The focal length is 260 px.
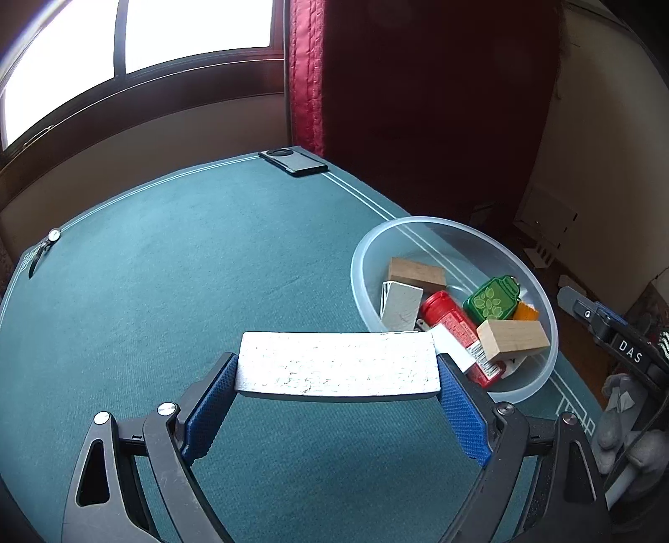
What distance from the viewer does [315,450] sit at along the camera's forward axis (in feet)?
0.47

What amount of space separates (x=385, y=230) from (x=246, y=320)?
0.16m

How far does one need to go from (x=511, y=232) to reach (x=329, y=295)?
197.2cm

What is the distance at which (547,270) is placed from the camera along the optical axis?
136.9cm

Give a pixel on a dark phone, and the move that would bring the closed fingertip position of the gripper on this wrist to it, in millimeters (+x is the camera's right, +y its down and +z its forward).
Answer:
[293, 162], offset (-80, -266, 320)

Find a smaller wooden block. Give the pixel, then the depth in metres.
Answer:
(416, 272), 0.249 metres

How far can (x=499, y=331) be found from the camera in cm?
16.9

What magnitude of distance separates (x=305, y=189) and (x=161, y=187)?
28.4 cm

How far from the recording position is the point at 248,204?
34.3 cm

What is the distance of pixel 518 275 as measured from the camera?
25.4cm

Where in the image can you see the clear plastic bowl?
[540, 305]

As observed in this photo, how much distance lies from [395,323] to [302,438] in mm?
116

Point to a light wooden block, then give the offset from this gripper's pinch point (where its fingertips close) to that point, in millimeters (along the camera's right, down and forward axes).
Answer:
[512,338], offset (143, 10, 37)

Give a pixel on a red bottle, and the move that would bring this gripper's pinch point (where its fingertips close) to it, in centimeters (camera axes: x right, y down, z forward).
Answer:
[452, 320], offset (9.4, -0.5, 6.1)

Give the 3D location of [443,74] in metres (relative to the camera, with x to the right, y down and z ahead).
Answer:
(0.301, -0.578, 0.491)

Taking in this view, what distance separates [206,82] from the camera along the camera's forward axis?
44.2 cm

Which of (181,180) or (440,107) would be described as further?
(440,107)

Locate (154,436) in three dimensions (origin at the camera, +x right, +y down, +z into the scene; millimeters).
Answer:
(-54, 46, 53)

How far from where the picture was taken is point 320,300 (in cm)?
23.4

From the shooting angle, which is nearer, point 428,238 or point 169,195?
point 428,238

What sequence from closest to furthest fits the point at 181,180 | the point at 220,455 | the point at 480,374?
1. the point at 220,455
2. the point at 480,374
3. the point at 181,180

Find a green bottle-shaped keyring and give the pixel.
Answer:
[494, 299]

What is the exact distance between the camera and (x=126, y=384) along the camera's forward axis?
0.15 meters
